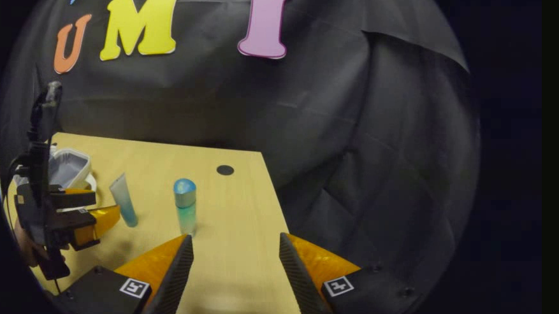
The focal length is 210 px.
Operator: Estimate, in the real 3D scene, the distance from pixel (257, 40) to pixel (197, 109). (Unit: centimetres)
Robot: 35.4 centimetres
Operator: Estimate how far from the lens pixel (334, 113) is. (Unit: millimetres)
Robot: 830 millimetres
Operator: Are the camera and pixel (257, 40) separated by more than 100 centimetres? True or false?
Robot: false
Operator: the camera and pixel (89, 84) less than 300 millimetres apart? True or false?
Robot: false
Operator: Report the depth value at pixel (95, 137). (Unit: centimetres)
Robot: 63.4 centimetres
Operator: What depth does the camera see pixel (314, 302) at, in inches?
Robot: 2.8 inches
